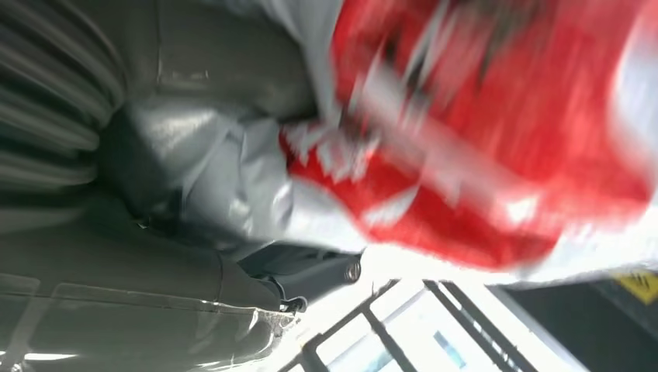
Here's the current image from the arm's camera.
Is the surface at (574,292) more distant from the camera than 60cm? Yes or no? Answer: no
